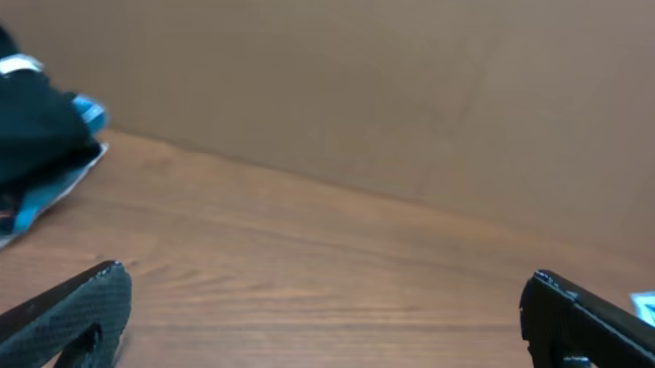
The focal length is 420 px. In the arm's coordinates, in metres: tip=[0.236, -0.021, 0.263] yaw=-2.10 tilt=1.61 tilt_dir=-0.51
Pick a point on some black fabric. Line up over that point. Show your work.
Black fabric: at (3, 129)
Going straight down, the gripper lands: below the image
Offset right in the image: about -0.231 m
Offset up in the image: about 0.241 m
Image right, in the arm's axes = (cos(yaw), sin(yaw)) = (cos(-2.10), sin(-2.10)) = (-0.505, -0.863)
Image up, in the arm's axes = (-sin(yaw), cos(yaw)) = (0.863, -0.505)
Move = offset right * image right + offset up * image up = -0.231 * (-0.505, -0.863) + 0.241 * (0.863, -0.505) = (0.325, 0.078) m
Goal = tip + move = (0.236, -0.021) + (0.325, 0.078) = (0.561, 0.057) m
Length of the move = sqrt(0.325^2 + 0.078^2) = 0.334 m
Lined up before the move (within 0.02 m)? 0.334 >= 0.02, so no
